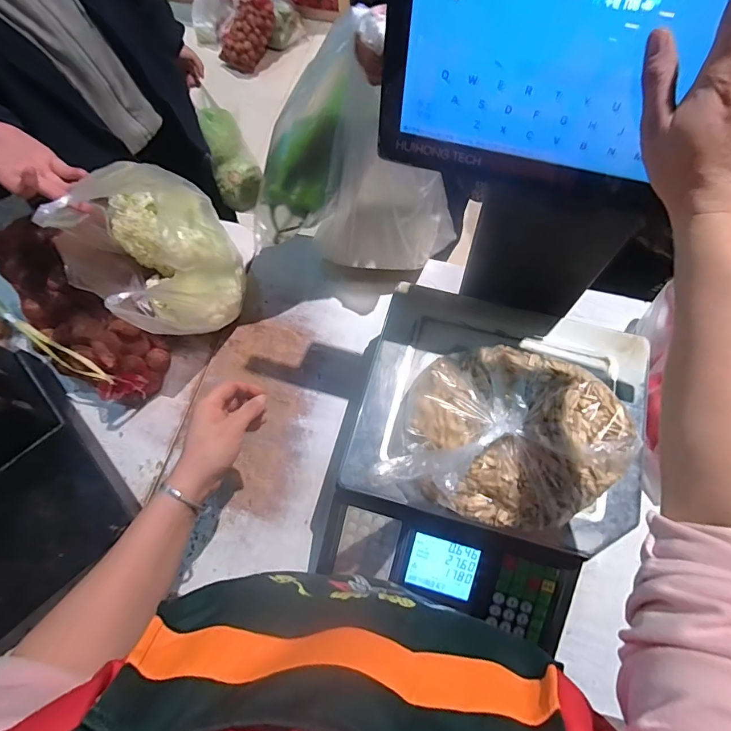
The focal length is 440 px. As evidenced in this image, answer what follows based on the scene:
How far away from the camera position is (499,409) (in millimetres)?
472

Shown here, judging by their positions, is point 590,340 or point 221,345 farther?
point 221,345

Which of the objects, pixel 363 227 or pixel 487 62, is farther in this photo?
pixel 363 227

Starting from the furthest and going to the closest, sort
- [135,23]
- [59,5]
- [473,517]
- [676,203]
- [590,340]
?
[135,23] > [59,5] > [590,340] > [473,517] > [676,203]

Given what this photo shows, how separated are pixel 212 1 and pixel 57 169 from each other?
2.099 metres

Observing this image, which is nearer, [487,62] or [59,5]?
[487,62]

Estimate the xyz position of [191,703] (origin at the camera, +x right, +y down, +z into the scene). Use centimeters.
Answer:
(-9.1, 17.7, 24.4)

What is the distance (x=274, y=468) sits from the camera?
693 millimetres

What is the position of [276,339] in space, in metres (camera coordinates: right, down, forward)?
(-0.154, -0.047, 0.775)

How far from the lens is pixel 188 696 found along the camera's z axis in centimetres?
24.8

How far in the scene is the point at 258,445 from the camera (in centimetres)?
70.7

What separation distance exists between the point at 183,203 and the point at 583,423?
656mm

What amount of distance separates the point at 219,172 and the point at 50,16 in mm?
559

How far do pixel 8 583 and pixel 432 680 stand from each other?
60.7 centimetres

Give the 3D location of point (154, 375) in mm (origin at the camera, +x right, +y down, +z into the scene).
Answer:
(-341, 15, 736)

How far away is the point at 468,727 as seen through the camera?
0.791 feet

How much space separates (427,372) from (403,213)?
0.862 ft

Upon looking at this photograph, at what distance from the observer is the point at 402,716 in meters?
0.241

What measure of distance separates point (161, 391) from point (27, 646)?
1.379 ft

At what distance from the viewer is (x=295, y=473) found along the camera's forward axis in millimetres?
688

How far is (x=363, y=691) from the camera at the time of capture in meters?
0.251

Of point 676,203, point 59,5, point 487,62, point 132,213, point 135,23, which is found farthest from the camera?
point 135,23

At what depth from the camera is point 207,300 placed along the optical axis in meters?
0.668
